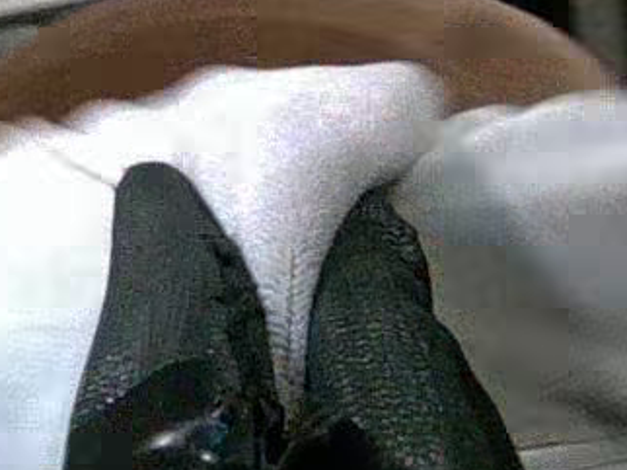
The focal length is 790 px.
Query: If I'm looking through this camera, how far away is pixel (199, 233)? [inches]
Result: 2.7 in
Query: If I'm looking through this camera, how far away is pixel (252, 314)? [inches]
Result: 2.6 in
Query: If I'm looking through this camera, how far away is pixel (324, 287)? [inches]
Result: 2.7 in
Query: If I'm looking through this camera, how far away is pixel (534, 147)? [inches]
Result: 3.9 in
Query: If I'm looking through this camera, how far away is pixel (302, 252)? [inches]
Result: 2.8 in
